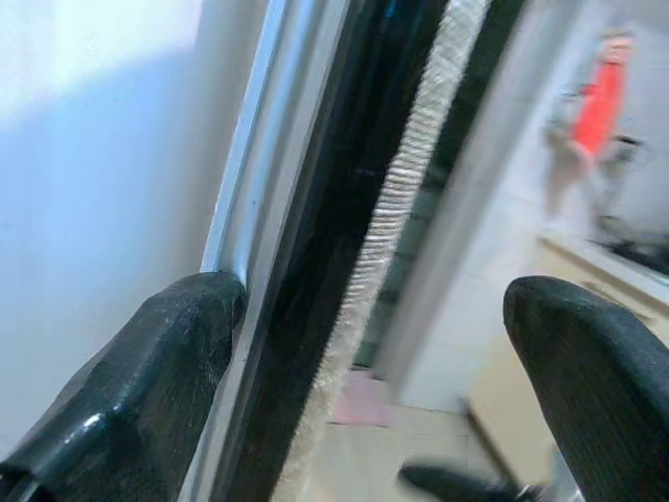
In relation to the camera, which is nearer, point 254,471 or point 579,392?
point 579,392

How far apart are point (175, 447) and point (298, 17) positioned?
0.260ft

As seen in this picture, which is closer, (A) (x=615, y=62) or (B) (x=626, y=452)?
(B) (x=626, y=452)

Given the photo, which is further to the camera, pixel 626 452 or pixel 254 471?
pixel 254 471

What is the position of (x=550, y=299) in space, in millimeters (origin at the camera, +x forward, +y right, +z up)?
(85, 42, -10)

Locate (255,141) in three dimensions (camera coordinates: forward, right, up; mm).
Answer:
(88, -17, 23)

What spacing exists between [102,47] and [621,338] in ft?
0.381

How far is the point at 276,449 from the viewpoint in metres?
0.104

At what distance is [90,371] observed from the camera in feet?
0.199

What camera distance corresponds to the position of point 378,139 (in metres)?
0.080

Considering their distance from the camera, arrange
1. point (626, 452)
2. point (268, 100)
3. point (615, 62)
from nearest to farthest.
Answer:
point (626, 452)
point (268, 100)
point (615, 62)

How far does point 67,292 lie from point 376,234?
0.083 meters

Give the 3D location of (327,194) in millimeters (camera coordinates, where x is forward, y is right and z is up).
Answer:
(84, -2, 11)

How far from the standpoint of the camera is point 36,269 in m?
0.107

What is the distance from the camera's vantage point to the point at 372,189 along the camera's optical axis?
8.3 cm

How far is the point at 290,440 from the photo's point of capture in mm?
103

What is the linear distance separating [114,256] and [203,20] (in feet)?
0.204

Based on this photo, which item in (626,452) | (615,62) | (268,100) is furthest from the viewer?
(615,62)

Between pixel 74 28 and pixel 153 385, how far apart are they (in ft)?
0.269

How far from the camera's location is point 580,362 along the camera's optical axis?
0.072m

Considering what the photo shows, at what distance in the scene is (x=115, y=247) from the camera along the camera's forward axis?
0.109m

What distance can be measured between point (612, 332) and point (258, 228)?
0.225 ft

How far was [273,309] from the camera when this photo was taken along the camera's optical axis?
9.5 centimetres
